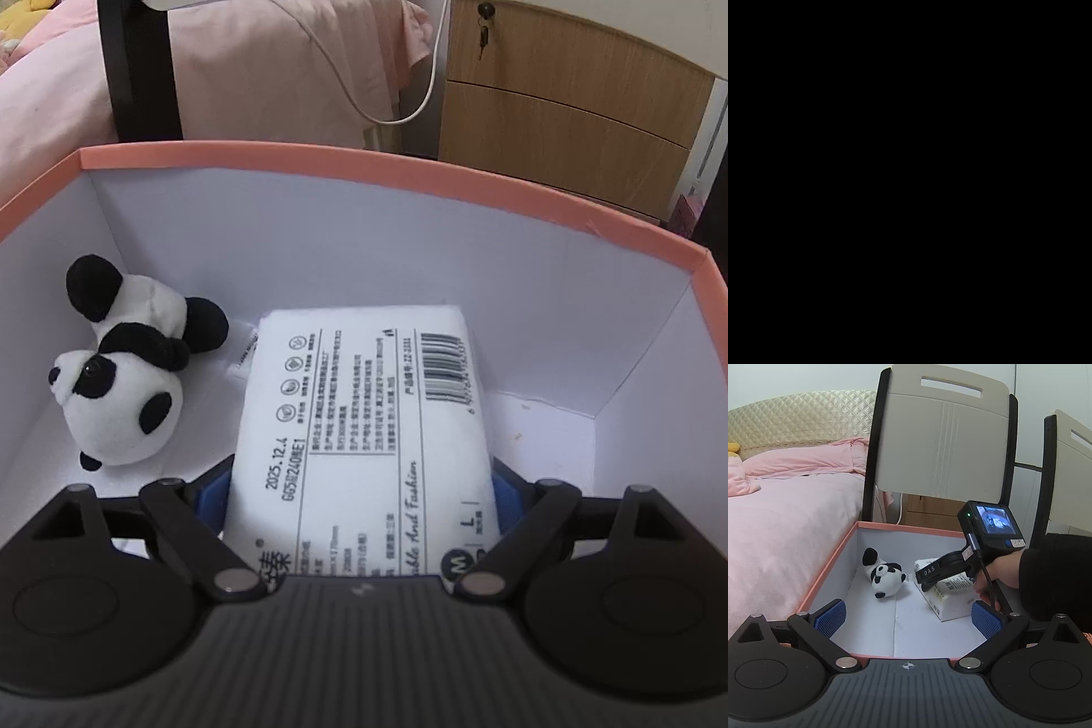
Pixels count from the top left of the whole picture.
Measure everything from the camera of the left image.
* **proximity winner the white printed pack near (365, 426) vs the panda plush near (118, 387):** the white printed pack
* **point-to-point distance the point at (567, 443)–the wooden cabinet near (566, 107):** 51.2 centimeters
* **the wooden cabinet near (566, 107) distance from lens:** 45.1 centimeters
